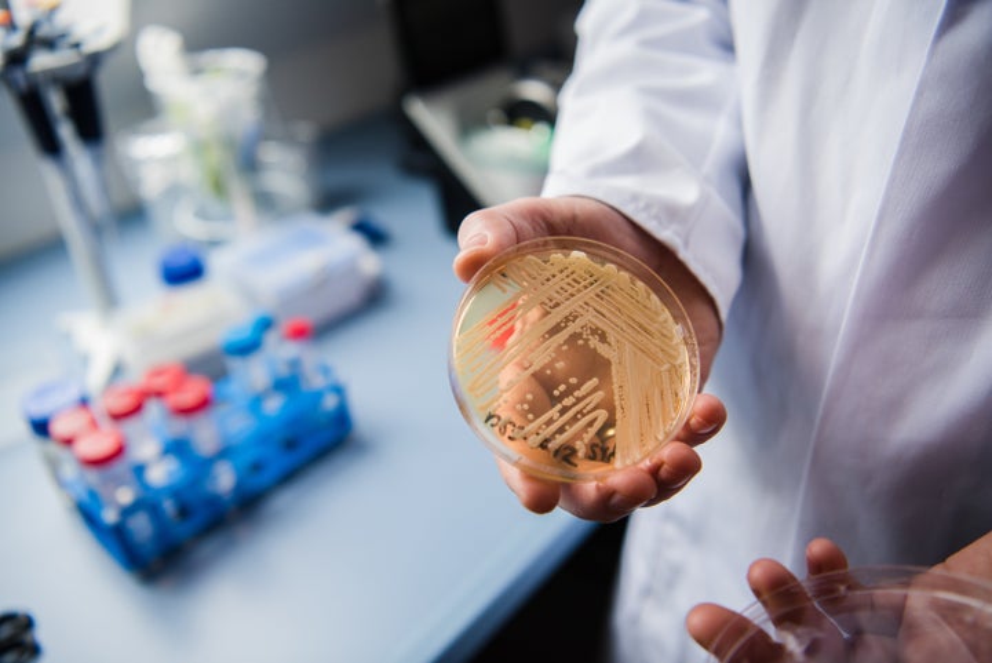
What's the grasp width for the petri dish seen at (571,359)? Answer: 0.090 meters
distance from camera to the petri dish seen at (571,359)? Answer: 0.348 meters
